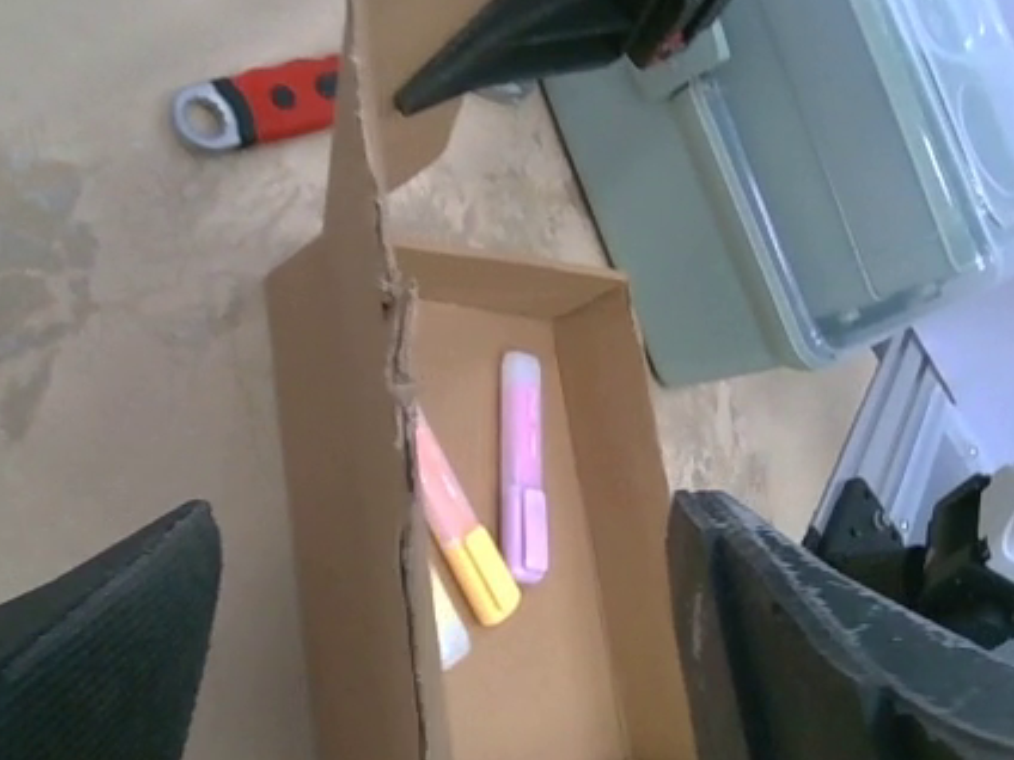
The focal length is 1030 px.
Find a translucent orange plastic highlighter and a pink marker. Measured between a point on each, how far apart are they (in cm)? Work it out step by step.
Translucent orange plastic highlighter: pixel (465, 543), depth ≈ 47.8 cm
Pink marker: pixel (522, 479), depth ≈ 52.4 cm
Offset in the image plane ≈ 3.6 cm
Depth offset = 52.4 - 47.8 = 4.6 cm
Total distance = √(offset in the image plane² + depth offset²) = √(3.6² + 4.6²) = 5.8 cm
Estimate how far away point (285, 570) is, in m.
0.43
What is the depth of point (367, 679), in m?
0.37
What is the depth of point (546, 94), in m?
0.65
